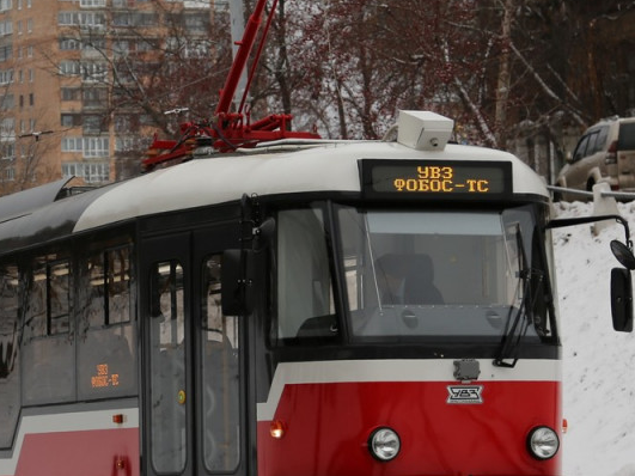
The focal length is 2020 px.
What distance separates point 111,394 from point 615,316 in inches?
141

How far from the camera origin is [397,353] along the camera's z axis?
12.5 meters

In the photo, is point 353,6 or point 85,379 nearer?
point 85,379

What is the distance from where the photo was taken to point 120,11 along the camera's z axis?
210ft

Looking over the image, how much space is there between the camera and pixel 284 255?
12810 millimetres

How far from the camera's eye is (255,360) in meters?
12.8

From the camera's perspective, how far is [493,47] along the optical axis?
45.0 m

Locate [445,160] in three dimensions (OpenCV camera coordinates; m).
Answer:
(0.83, -0.50, 13.16)

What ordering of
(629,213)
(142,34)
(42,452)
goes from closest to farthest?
(42,452), (629,213), (142,34)

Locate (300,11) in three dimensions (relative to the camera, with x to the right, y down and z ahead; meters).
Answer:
(-0.36, -4.95, 43.90)

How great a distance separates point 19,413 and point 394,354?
14.6 ft

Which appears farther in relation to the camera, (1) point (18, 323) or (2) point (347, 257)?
(1) point (18, 323)

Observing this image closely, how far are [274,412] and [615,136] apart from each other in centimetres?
2590

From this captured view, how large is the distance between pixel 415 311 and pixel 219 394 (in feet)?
4.74

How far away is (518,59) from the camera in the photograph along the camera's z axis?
47210 mm

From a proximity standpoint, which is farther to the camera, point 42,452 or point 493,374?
point 42,452

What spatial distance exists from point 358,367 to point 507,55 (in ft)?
99.3

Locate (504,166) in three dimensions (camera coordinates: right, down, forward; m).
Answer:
(1.23, -0.47, 13.30)

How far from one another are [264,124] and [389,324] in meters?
3.24

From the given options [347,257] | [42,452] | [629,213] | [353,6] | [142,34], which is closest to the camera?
[347,257]

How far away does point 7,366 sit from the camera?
16.2m

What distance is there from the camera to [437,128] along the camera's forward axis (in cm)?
1336

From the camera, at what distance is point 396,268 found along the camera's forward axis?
12.7 meters
